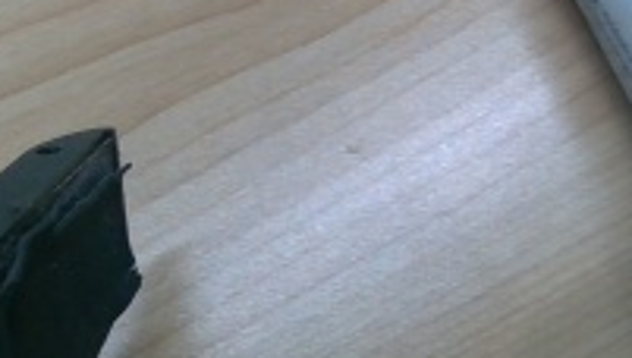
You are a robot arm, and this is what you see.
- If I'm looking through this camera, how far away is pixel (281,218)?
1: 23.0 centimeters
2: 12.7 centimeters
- 2
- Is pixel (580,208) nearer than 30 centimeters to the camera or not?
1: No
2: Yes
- 2
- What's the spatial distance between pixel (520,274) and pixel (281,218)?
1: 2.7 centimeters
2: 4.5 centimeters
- 2
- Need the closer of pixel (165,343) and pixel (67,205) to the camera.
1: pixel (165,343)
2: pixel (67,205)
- 2
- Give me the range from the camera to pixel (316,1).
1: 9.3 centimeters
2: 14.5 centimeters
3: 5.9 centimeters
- 2
